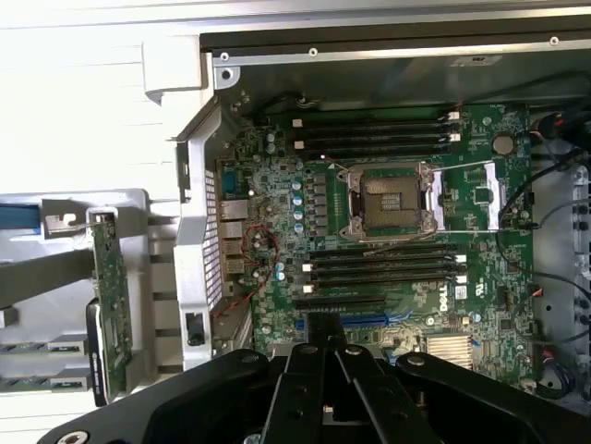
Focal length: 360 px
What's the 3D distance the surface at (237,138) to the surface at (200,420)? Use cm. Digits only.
30.3

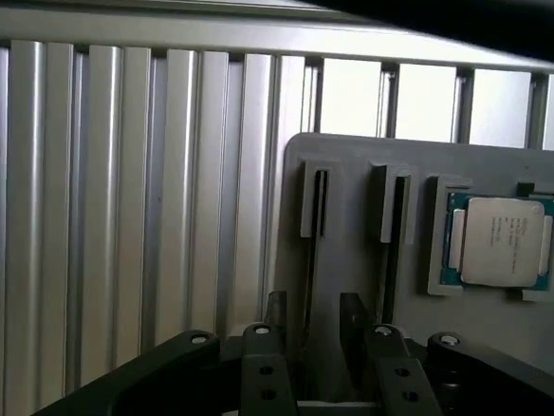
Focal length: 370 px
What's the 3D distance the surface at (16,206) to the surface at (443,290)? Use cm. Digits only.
22.2

